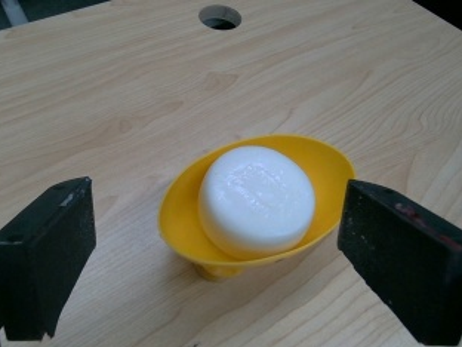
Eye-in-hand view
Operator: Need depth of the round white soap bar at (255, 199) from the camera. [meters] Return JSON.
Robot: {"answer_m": 0.175}
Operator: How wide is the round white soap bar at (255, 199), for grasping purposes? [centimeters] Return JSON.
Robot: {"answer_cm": 6.1}
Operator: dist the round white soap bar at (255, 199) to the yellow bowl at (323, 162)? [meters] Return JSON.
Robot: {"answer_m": 0.067}
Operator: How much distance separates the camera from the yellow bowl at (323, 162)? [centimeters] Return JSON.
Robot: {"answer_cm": 21.0}
